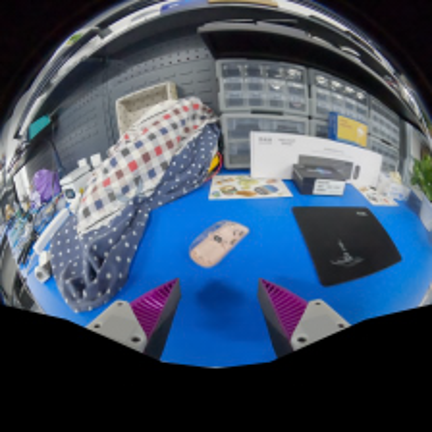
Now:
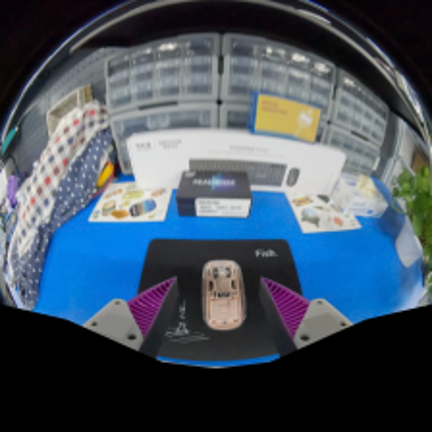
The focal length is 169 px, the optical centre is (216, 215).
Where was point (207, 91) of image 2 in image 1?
[302, 108]
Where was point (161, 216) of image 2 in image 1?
[288, 194]
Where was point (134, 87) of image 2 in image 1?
[246, 93]
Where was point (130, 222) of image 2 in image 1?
[261, 198]
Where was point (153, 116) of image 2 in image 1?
[263, 120]
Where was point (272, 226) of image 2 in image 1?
[357, 201]
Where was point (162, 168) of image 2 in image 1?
[277, 161]
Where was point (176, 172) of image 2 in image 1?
[287, 165]
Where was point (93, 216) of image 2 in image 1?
[213, 195]
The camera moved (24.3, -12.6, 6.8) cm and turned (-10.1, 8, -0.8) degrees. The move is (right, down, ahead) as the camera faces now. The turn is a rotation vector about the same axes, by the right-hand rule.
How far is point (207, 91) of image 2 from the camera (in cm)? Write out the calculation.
In image 1: (302, 108)
Lens distortion: too large to triangulate
Depth by eye: about 29.9 cm
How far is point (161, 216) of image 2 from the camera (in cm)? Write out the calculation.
In image 1: (288, 194)
Lens distortion: too large to triangulate
Depth by eye: about 34.4 cm
